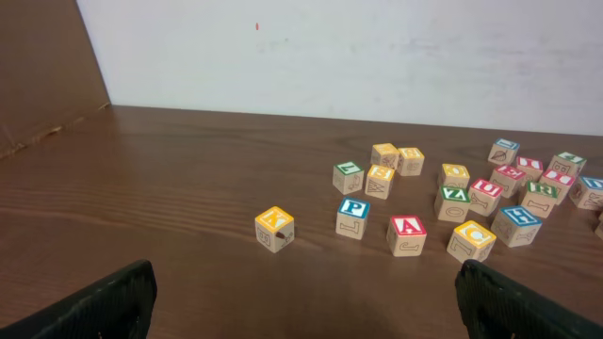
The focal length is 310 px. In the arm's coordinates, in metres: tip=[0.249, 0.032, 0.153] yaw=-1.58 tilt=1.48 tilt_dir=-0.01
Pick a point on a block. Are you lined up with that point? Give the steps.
Block: at (406, 234)
Spot straight below the gripper: below the picture
Error right in the picture ~ 0.104 m
Error up in the picture ~ 0.159 m
Picture right, in the arm's axes = (cos(yaw), sin(yaw)) = (cos(-1.58), sin(-1.58)) = (-0.009, -1.000)
Picture up, in the arm's axes = (-sin(yaw), cos(yaw)) = (1.000, -0.009)
Move = error right * picture right + error up * picture up = 0.104 * (-0.009, -1.000) + 0.159 * (1.000, -0.009) = (0.158, -0.105) m
New position = tip + move = (0.249, 0.032) + (0.158, -0.105) = (0.407, -0.073) m
Length of the move = sqrt(0.158**2 + (-0.105)**2) = 0.190 m
Lined up (within 0.02 m)? 0.190 >= 0.02, so no
